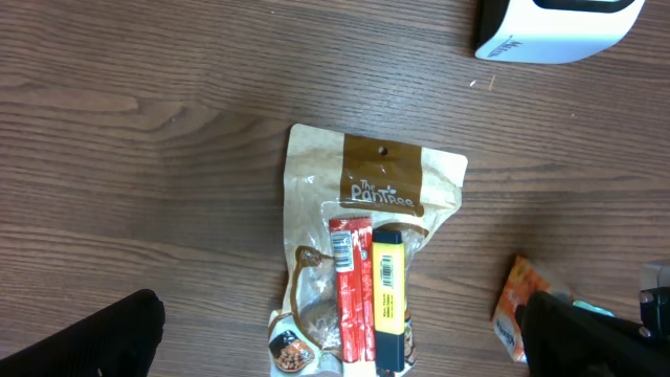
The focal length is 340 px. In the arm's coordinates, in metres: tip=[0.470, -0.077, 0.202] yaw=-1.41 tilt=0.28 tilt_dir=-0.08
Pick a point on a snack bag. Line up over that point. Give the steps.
Snack bag: at (389, 182)
Going straight down, the gripper lands at: (319, 193)
Error right in the picture ≈ 0.057 m
Error up in the picture ≈ 0.007 m
Picture right, in the arm's axes = (cos(yaw), sin(yaw)) = (cos(-1.41), sin(-1.41)) = (0.160, -0.987)
Picture up, in the arm's axes = (-sin(yaw), cos(yaw)) = (0.987, 0.160)
Move = error right * picture right + error up * picture up = 0.057 * (0.160, -0.987) + 0.007 * (0.987, 0.160) = (0.016, -0.055) m
Goal = tip + move = (0.470, -0.077) + (0.016, -0.055) = (0.486, -0.132) m
Length of the move = sqrt(0.016^2 + (-0.055)^2) = 0.057 m
Lined up before the move (within 0.02 m)? 0.057 >= 0.02, so no
